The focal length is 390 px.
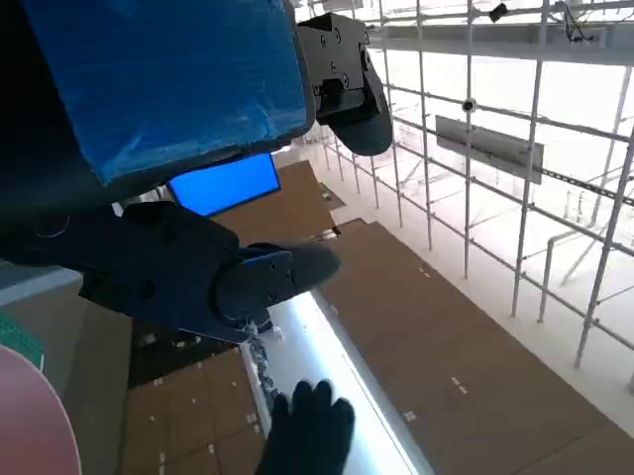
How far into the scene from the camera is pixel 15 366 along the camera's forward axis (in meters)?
0.32
